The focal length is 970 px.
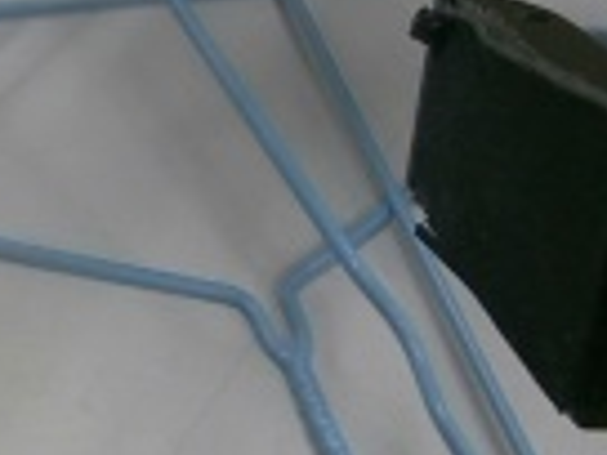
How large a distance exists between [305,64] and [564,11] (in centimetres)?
10.0

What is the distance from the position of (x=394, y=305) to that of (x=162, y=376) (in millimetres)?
66

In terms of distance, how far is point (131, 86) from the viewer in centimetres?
27.1

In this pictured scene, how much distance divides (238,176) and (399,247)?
47mm

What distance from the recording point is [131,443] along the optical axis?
0.222m

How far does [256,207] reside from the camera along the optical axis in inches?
10.46

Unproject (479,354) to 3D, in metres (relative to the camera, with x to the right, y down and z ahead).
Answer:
(0.043, 0.032, 0.267)

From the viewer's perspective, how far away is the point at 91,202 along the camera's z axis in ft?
0.814

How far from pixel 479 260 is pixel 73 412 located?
138 mm

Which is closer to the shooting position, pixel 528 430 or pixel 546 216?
pixel 546 216

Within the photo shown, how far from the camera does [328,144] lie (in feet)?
0.932

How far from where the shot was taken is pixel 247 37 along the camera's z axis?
0.295 m

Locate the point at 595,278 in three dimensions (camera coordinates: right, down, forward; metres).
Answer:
(0.024, 0.004, 0.090)

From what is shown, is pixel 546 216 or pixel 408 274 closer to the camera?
pixel 546 216

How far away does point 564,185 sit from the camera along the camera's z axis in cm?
9.4

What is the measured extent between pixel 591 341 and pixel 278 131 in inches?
7.65

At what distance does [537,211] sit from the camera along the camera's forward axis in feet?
0.321

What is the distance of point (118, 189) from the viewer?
25.3 cm

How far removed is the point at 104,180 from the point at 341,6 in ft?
0.347

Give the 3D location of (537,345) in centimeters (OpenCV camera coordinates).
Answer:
(2.1, 1.1, 9.9)
